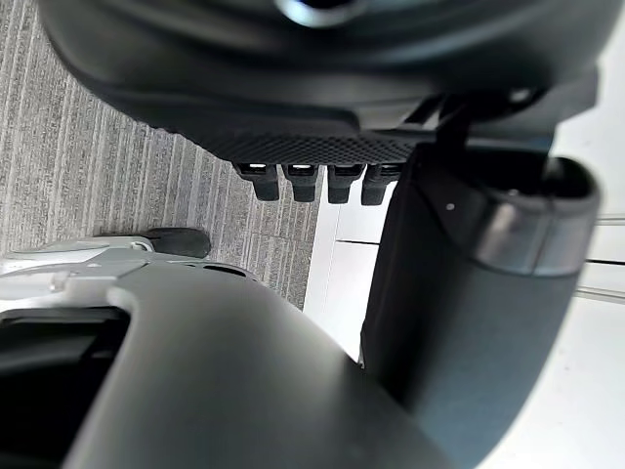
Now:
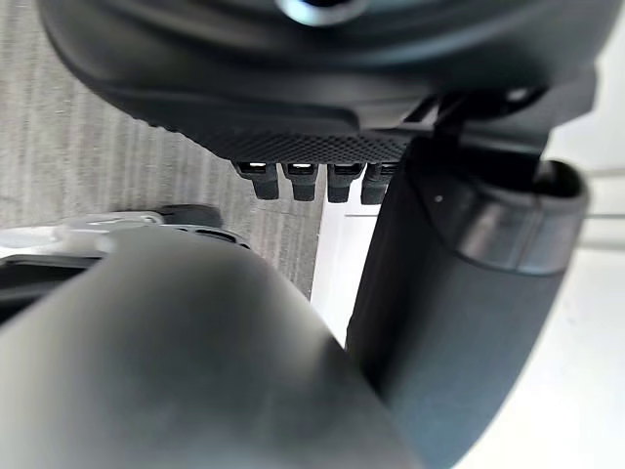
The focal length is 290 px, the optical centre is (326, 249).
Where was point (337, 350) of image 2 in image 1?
on the gripper
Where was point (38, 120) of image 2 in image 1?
[22, 141]
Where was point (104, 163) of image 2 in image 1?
[89, 185]
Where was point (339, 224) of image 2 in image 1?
[331, 248]
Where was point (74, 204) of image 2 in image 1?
[57, 227]
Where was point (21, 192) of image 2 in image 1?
[2, 214]
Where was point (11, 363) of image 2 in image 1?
out of view
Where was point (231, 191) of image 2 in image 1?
[221, 213]
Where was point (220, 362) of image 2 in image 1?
out of view
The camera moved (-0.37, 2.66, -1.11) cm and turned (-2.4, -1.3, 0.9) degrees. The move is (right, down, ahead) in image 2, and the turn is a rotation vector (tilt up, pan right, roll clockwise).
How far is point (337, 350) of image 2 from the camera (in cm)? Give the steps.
Match in image 1: it moves with the camera, so can't triangulate
Depth ~ 6.7 cm
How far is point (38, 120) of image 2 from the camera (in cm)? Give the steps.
Match in image 1: (22, 141)
Lens distortion: too large to triangulate
Depth ~ 43.5 cm
